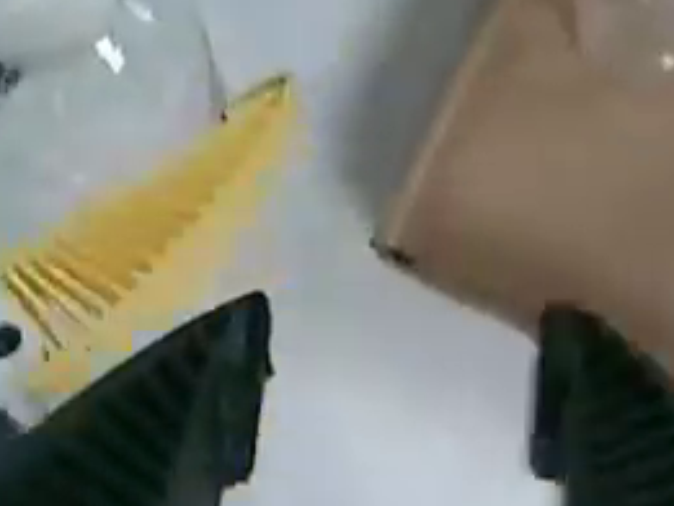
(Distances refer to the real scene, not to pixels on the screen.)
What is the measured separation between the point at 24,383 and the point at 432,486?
0.527 ft

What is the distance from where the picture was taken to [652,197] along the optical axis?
304 mm

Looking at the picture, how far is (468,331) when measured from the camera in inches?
12.04

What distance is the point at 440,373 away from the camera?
1.004 ft

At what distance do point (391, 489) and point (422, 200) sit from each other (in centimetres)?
7.6

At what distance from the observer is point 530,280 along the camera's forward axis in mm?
308

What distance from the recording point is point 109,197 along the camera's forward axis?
0.20m

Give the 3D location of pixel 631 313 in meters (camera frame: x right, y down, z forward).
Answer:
(0.077, 0.016, 0.304)

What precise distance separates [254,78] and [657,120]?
109mm

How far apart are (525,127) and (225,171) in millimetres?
132

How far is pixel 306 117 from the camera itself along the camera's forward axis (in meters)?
0.32

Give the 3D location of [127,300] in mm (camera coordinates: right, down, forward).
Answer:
(-31, 7, 176)

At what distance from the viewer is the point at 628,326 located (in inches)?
11.94

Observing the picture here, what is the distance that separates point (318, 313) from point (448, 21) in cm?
8.6

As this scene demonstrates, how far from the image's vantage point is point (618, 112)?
0.999 feet

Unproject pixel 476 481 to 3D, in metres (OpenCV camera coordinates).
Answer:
(0.036, 0.058, 0.304)

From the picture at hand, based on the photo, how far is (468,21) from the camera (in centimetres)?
31.1
